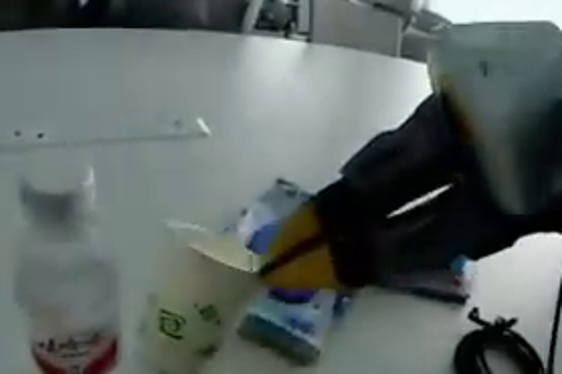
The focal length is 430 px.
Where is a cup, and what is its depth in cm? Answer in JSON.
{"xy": [207, 284], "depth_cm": 22.2}
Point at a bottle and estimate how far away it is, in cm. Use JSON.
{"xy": [67, 279], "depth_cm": 16.5}
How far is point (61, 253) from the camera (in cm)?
15.9
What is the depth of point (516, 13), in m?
2.255
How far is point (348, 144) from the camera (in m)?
0.658
